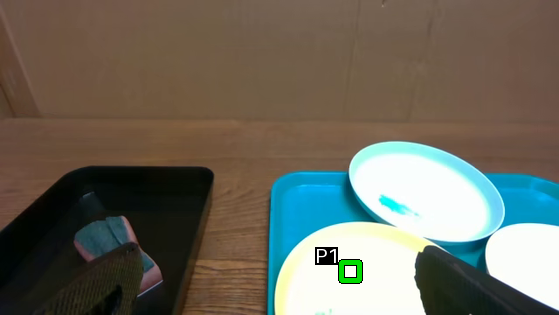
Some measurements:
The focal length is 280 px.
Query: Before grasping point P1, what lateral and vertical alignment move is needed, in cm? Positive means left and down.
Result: [-7.1, 15.5]
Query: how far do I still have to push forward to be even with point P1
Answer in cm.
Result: 13.4
